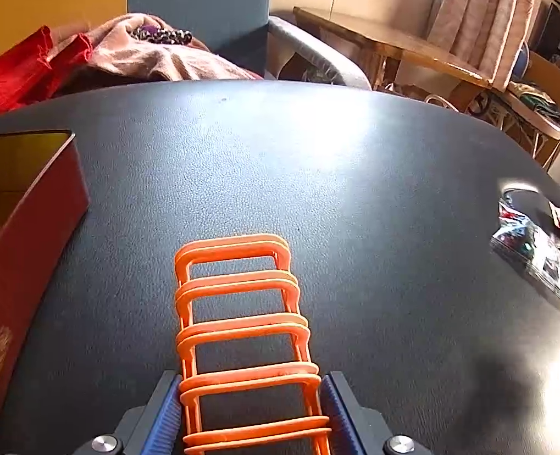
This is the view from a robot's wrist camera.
**Question:** Range to the spot at pixel x=120, y=193? (Unit: cm) No need to be exact. Leave out the unit.
**Answer:** 22

**Question:** As seen in the photo, which lies farther from the camera: the spot at pixel x=236, y=50 or the spot at pixel x=492, y=240?
**Answer:** spot at pixel x=236, y=50

**Question:** In the actual world, the spot at pixel x=492, y=240 is how far from the spot at pixel x=51, y=229? (Unit: cm) No need to be exact. Leave out the unit.
**Answer:** 33

**Question:** From where this photo was taken, how far away is the spot at pixel x=379, y=195? (Unit: cm) No need to be exact. Leave out the unit.
**Answer:** 27

**Question:** What depth does the camera see the spot at pixel x=135, y=394 at? (Unit: cm) No need to be exact. Leave out the unit.
**Answer:** 13

**Question:** In this photo, does the spot at pixel x=51, y=229 lie less than 8 centimetres from the point the shot was taken from? Return a boolean.
**Answer:** false

